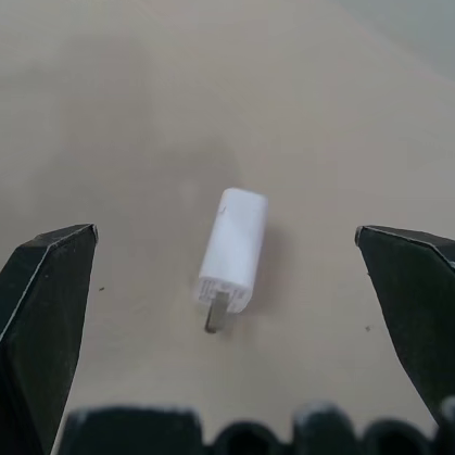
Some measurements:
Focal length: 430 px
- How much does the white charger at pixel (224, 287) measure along its longest side?
- Approximately 6.4 centimeters.
- Before I do anything, I need to know how wide the white charger at pixel (224, 287) is.
- Looks like 2.2 centimeters.
- How far is the white charger at pixel (224, 287) from where the picture was taken?
- Looks like 17.3 centimeters.
